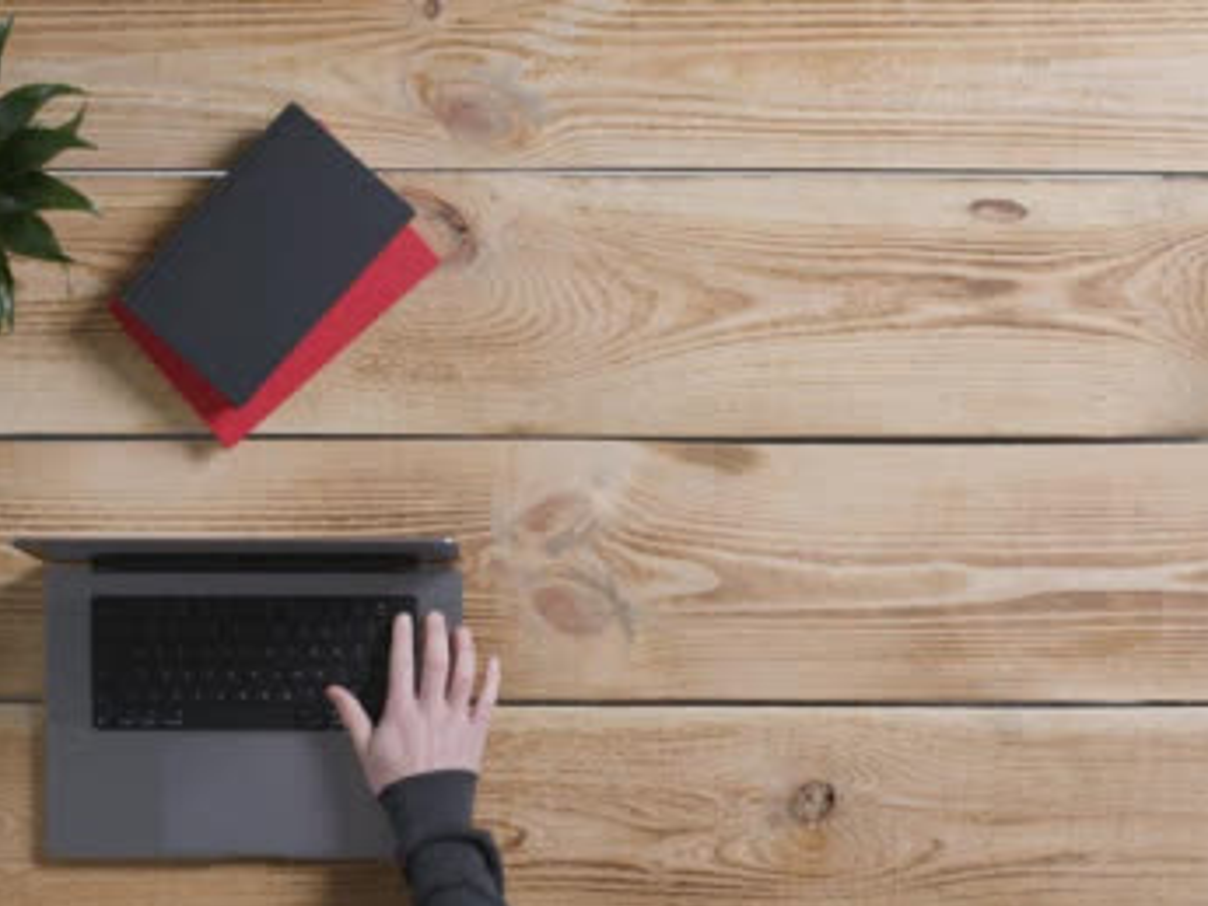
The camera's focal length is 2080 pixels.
the laptop @ (x=218, y=690) camera depth: 1.75 meters.
est. distance the spot at (x=793, y=239) to the closed notebook @ (x=309, y=348): 0.42 meters.
range the laptop keyboard @ (x=236, y=662) to the dark grey notebook cover @ (x=267, y=253): 0.34 meters.
estimated depth of the dark grey notebook cover @ (x=267, y=253): 1.74 meters.
the spot at (x=225, y=341) camera range: 1.74 meters.
viewer distance to the spot at (x=793, y=239): 1.78 meters.
the laptop keyboard @ (x=236, y=662) observed depth: 1.75 meters.
